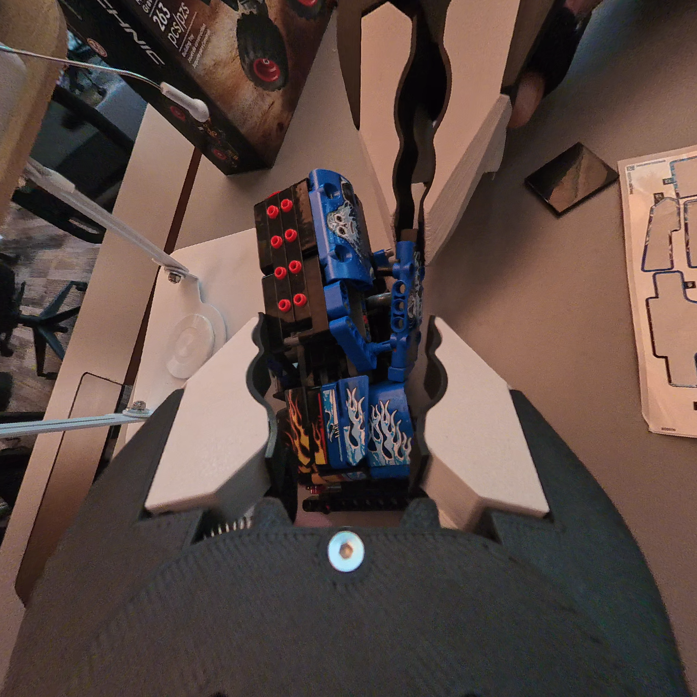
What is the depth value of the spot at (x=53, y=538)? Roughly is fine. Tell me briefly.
13 in or so.
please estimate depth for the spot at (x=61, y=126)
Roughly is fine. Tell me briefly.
Around 28 in.
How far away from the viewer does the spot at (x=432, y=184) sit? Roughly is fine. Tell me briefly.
Approximately 5 in.
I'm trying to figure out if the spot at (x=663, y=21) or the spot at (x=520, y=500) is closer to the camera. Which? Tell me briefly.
The spot at (x=520, y=500).
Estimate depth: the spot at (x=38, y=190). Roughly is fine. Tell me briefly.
Depth: 34 in.
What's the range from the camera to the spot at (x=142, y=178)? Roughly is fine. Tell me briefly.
Estimated at 16 in.
